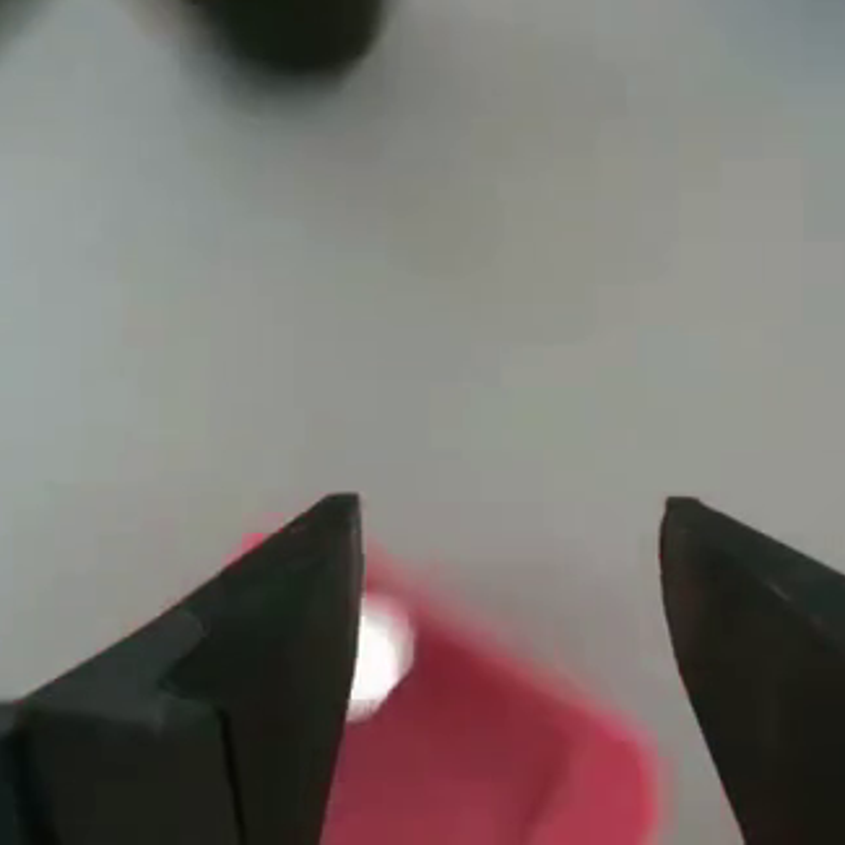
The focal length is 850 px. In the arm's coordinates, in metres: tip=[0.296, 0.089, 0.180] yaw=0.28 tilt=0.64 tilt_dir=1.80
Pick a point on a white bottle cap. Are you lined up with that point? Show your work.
White bottle cap: pixel (380, 653)
Going straight down, the gripper lands at: (447, 595)
Error right in the image ≈ -0.020 m
Error up in the image ≈ -0.017 m
Image right, in the arm's axes = (cos(yaw), sin(yaw)) = (cos(0.28), sin(0.28)) = (0.961, 0.276)
Image up, in the arm's axes = (-sin(yaw), cos(yaw)) = (-0.276, 0.961)
Move = error right * image right + error up * image up = -0.020 * (0.961, 0.276) + (-0.017) * (-0.276, 0.961) = (-0.015, -0.022) m
Target = tip + move = (0.296, 0.089) + (-0.015, -0.022) = (0.281, 0.067) m
Length of the move = sqrt((-0.015)^2 + (-0.022)^2) = 0.027 m
Lined up (within 0.02 m)? 0.027 >= 0.02, so no
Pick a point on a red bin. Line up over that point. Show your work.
Red bin: pixel (492, 729)
Going straight down, the gripper lands at: (447, 595)
Error right in the image ≈ 0.014 m
Error up in the image ≈ -0.042 m
Image right, in the arm's axes = (cos(yaw), sin(yaw)) = (cos(0.28), sin(0.28)) = (0.961, 0.276)
Image up, in the arm's axes = (-sin(yaw), cos(yaw)) = (-0.276, 0.961)
Move = error right * image right + error up * image up = 0.014 * (0.961, 0.276) + (-0.042) * (-0.276, 0.961) = (0.025, -0.036) m
Target = tip + move = (0.296, 0.089) + (0.025, -0.036) = (0.321, 0.053) m
Length of the move = sqrt(0.025^2 + (-0.036)^2) = 0.044 m
Already lined up (within 0.02 m)? 0.044 >= 0.02, so no
